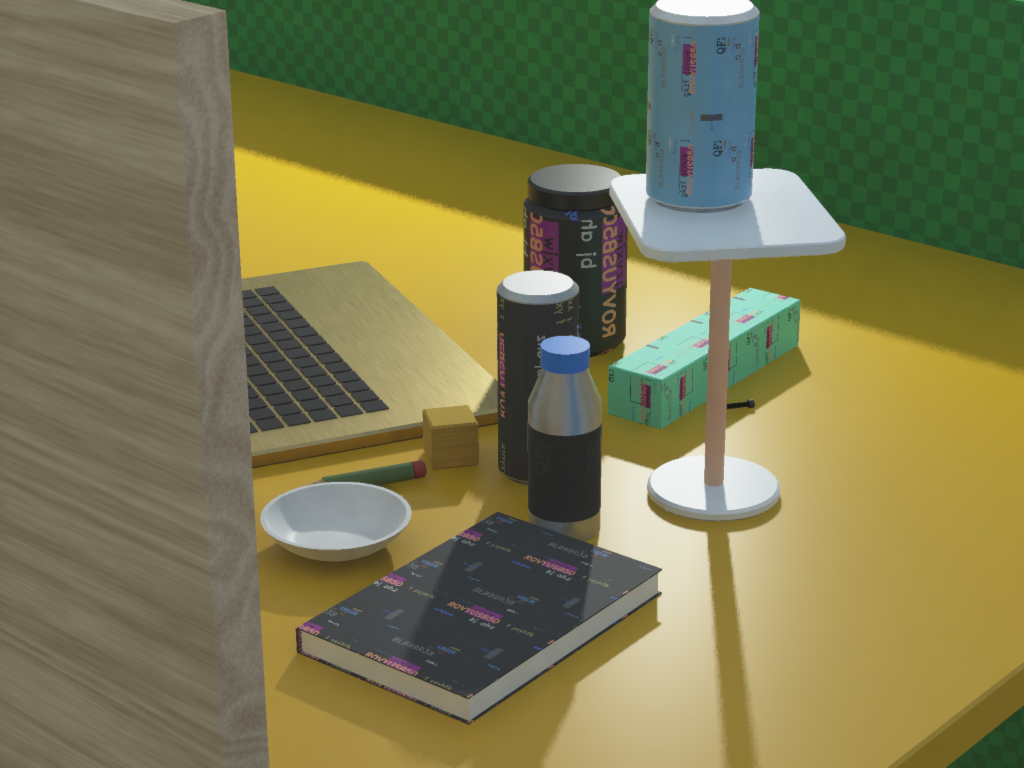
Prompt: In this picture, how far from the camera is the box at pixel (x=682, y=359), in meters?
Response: Roughly 1.53 meters.

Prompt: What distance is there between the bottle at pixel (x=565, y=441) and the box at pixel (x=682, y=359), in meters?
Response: Roughly 0.23 meters.

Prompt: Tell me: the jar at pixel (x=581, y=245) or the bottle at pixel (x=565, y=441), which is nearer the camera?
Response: The bottle is the nearer one.

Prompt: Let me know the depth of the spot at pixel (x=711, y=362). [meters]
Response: Close to 1.38 meters.

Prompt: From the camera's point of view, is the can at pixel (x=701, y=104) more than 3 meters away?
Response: no

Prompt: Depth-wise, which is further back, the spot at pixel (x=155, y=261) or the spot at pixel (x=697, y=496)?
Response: The spot at pixel (x=697, y=496), I'd say.

